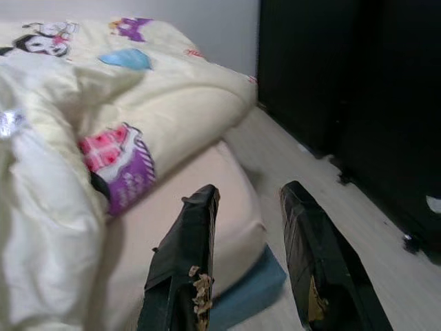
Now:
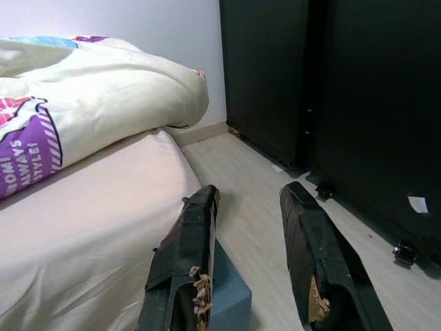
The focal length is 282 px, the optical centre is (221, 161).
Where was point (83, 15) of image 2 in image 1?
out of view
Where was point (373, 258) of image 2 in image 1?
[384, 242]
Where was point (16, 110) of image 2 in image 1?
[121, 144]
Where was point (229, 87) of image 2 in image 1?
[262, 64]
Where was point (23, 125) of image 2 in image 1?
[130, 159]
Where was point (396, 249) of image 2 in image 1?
[407, 237]
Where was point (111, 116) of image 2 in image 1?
[188, 139]
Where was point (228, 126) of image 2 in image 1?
[257, 101]
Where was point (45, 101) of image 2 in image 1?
[139, 131]
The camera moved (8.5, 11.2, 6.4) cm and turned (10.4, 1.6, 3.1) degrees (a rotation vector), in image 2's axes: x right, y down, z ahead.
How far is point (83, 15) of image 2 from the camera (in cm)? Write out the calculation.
Same point in image 1: out of view, so can't triangulate
Estimated depth ≈ 87.5 cm
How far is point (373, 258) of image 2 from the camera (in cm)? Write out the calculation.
Same point in image 1: (384, 242)
Lens distortion: small
Corrected for the turn = (384, 242) rotated by (-10.4, -1.6, -3.1) degrees = (390, 290)
Disparity in y = 290 − 258 = 32 px
Pixels from centre = 290 − 161 = 129 px
Depth = (focal length × move down − pixels from centre × move ahead) ÷ disparity = (282 × 11.2 − 129 × 6.4) ÷ 32 = (3158.4 − 825.6) ÷ 32 = 2332.8 ÷ 32 = 72.9 cm
